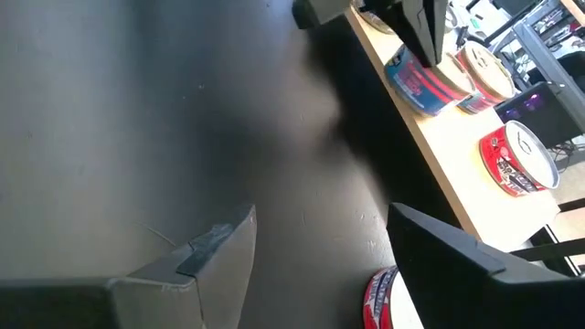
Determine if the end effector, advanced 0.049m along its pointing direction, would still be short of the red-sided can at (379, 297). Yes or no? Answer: yes
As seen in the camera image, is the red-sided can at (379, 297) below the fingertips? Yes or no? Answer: yes
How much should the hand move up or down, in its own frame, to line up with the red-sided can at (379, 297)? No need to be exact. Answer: down 0.11m
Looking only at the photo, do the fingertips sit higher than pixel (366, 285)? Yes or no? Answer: yes
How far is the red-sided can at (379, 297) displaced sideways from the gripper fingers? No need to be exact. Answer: right 0.05m
